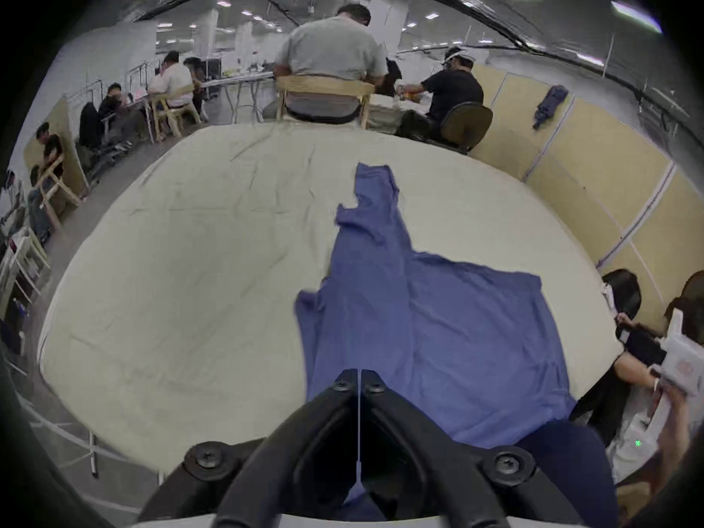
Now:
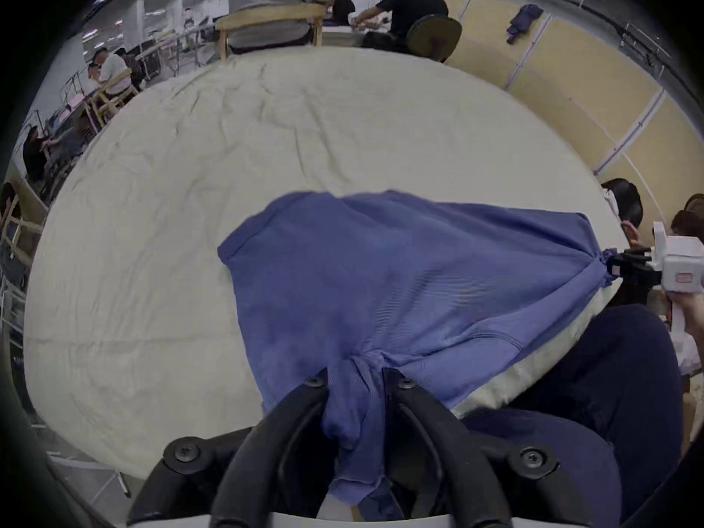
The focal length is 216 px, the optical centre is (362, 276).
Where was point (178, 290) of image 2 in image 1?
[240, 365]
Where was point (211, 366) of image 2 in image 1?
[256, 414]
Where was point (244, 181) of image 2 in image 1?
[288, 301]
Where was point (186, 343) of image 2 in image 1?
[242, 398]
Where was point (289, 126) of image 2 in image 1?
[323, 254]
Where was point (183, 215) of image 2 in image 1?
[244, 313]
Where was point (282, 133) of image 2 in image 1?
[317, 260]
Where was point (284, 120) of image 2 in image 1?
[320, 246]
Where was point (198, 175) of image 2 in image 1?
[255, 282]
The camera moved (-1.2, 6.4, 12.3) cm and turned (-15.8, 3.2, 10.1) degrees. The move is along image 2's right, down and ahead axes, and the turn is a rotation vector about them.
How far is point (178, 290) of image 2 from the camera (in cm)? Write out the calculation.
Same point in image 1: (240, 365)
Lens distortion: too large to triangulate
Depth: about 12.7 cm
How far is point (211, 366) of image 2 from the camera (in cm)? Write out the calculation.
Same point in image 1: (256, 414)
Lens distortion: too large to triangulate
Depth: about 11.5 cm
